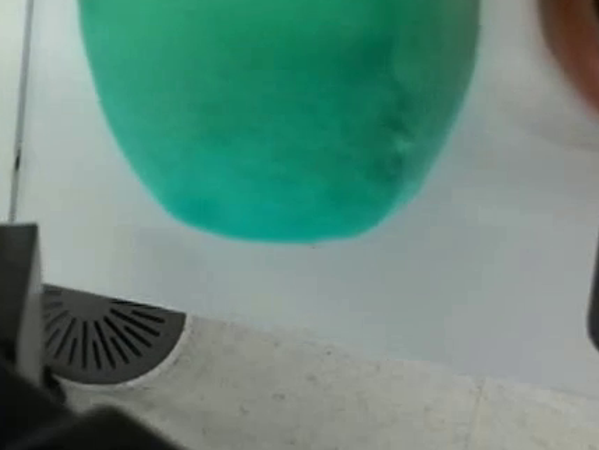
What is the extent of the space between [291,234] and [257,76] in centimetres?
2.7

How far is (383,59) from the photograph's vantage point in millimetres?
142

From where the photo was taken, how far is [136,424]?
0.097 metres

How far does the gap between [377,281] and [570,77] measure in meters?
0.056

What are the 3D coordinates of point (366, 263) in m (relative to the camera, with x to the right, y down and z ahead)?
(0.013, 0.007, 0.212)

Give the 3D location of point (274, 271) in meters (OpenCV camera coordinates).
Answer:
(-0.006, 0.010, 0.214)

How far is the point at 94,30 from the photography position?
5.96 inches

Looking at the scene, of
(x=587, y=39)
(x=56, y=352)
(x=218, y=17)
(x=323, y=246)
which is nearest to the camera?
(x=218, y=17)

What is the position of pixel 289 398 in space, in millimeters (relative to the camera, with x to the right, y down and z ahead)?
(-14, 191, 1161)

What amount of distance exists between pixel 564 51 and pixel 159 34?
0.244ft

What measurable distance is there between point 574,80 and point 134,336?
0.980 m

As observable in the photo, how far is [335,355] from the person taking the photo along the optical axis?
3.739 ft

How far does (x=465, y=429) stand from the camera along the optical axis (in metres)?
1.159

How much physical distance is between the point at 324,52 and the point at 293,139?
0.014 meters

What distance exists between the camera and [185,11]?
0.467 ft

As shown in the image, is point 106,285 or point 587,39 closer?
point 587,39

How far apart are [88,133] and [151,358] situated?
94.6 cm

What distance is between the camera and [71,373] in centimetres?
114.7

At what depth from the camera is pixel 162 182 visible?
0.521ft

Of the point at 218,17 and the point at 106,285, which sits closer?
the point at 218,17

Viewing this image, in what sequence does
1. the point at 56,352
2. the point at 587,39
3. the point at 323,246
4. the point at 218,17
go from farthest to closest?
1. the point at 56,352
2. the point at 323,246
3. the point at 587,39
4. the point at 218,17

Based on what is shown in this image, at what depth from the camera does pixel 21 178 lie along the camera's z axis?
0.214 meters

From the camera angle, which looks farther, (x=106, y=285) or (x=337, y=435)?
(x=337, y=435)
